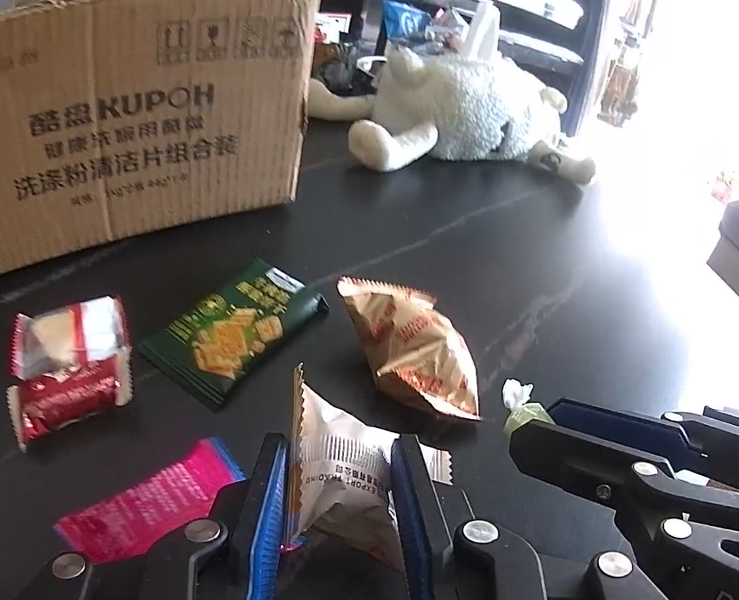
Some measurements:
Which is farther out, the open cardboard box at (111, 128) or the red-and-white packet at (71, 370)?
The open cardboard box.
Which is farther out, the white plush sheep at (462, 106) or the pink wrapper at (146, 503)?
The white plush sheep.
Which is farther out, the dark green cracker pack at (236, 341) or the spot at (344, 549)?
The dark green cracker pack at (236, 341).
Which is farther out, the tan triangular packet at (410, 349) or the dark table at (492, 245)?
The dark table.
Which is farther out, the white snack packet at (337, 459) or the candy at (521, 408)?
The candy.
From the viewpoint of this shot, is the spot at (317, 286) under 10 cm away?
Nope.
